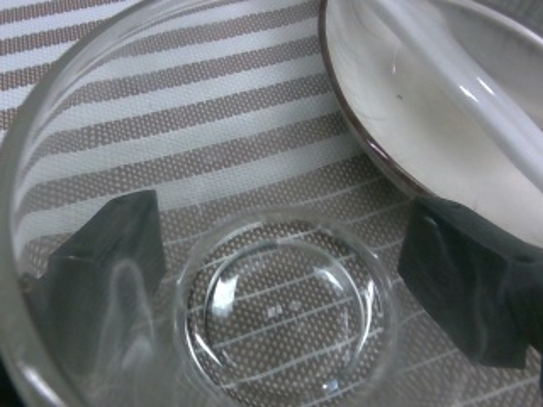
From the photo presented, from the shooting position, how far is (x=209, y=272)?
10.7cm

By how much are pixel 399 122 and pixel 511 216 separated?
0.05 meters

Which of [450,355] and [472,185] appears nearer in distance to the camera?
[450,355]

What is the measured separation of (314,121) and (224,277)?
7.5cm

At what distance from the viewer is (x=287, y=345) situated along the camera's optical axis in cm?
9.8

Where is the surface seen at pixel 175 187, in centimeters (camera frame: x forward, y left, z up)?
(12.7, 3.4, 0.6)

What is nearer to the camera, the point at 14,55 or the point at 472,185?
the point at 472,185

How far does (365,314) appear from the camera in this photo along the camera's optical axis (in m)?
0.10

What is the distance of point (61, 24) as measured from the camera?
175 mm

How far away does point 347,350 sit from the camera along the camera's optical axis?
3.91 inches

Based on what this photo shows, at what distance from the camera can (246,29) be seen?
17.5cm

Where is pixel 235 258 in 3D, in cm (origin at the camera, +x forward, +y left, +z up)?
(10.9, 1.1, -1.6)

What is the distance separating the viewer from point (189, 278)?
0.345 ft

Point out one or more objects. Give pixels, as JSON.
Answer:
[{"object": "placemat", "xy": [143, 109]}, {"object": "clear glass", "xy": [143, 255]}]

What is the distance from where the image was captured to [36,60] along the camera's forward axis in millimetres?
164

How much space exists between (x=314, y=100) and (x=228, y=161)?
48mm

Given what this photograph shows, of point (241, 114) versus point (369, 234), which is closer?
point (369, 234)

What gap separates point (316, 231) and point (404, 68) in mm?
94
